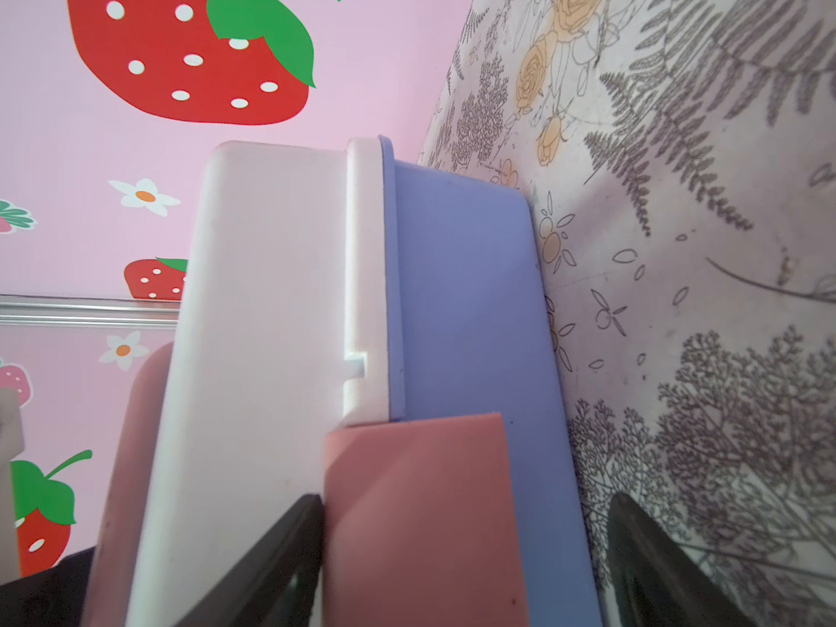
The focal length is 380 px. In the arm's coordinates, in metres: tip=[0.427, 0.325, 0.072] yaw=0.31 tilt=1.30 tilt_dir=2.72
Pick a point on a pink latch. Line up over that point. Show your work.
Pink latch: at (423, 528)
Spot straight below the gripper: (462, 518)
Gap right in the picture ≈ -0.003 m
Gap up in the picture ≈ -0.002 m
Picture right, in the arm's axes = (cos(yaw), sin(yaw)) = (cos(0.31), sin(0.31)) = (0.952, 0.305)
Picture up, in the arm's axes = (-sin(yaw), cos(yaw)) = (-0.305, 0.952)
Move = gap right × picture right + gap up × picture up = -0.003 × (0.952, 0.305) + (-0.002) × (-0.305, 0.952) = (-0.002, -0.003) m
Goal = tip + move = (0.427, 0.325) + (-0.002, -0.003) = (0.425, 0.322) m
Length of the move = √((-0.002)² + (-0.003)²) = 0.004 m
Lined up to begin with (within 0.02 m)? 0.004 < 0.02, so yes
